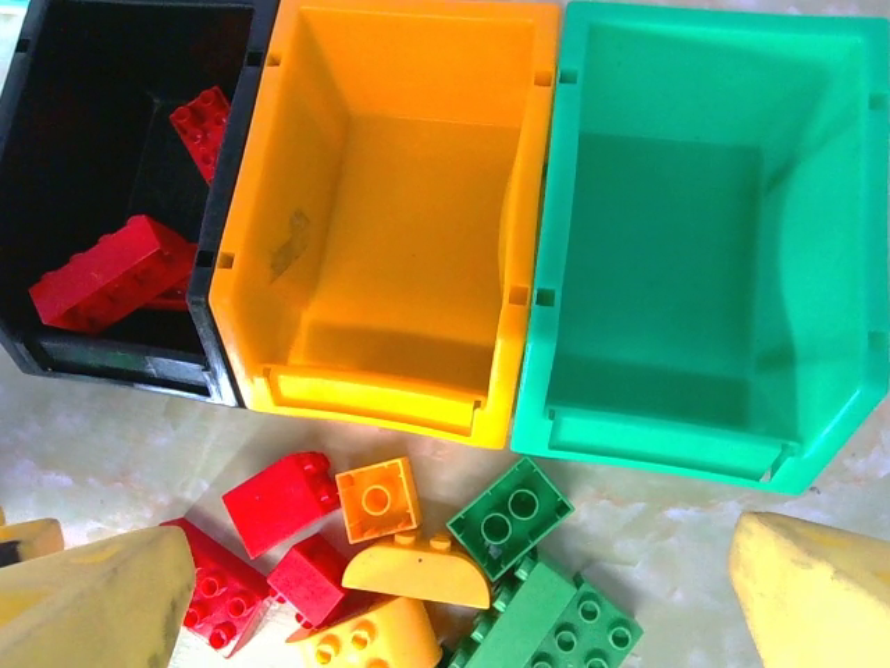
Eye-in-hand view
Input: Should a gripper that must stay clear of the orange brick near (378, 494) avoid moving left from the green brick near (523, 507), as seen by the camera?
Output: yes
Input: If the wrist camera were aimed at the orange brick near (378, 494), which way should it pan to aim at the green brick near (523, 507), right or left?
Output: right
